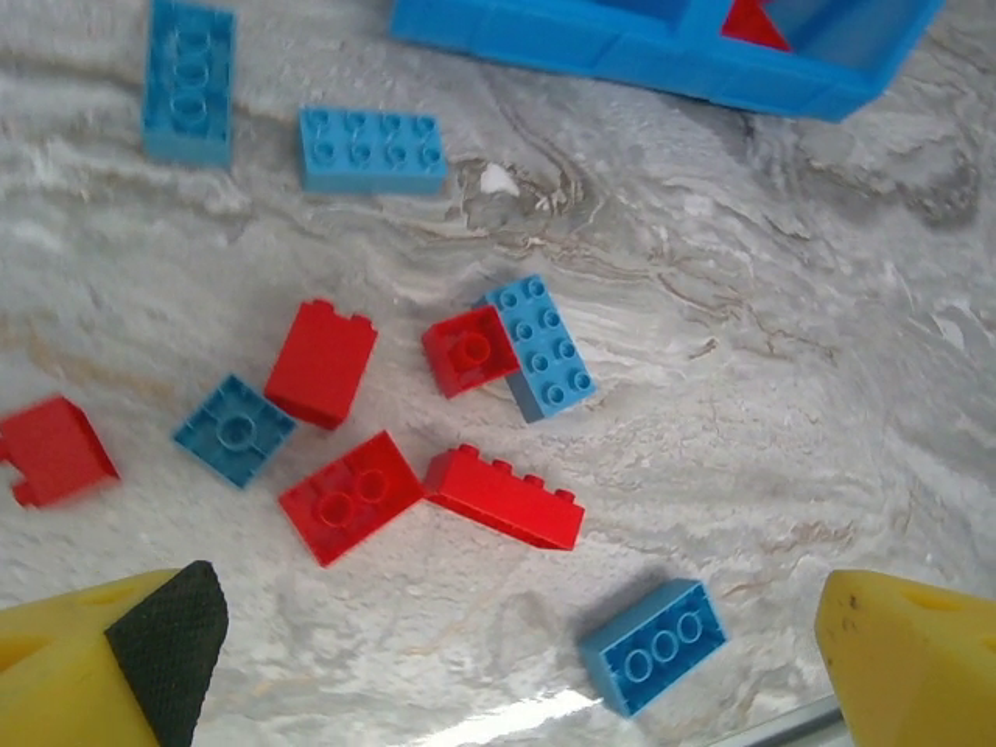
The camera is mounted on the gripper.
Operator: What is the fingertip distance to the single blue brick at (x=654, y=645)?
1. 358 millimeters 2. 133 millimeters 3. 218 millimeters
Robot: 3
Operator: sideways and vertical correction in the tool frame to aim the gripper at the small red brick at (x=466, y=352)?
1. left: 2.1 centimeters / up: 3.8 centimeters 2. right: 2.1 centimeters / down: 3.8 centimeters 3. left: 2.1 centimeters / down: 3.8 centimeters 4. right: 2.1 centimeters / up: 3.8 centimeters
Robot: 3
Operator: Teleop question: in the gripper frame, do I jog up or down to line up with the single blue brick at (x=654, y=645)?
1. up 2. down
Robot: 2
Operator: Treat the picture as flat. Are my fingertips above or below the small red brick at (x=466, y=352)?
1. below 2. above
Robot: 1
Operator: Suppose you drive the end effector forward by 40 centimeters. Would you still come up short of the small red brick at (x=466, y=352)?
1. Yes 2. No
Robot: 2
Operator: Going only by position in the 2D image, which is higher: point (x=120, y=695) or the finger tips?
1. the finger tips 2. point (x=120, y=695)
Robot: 1
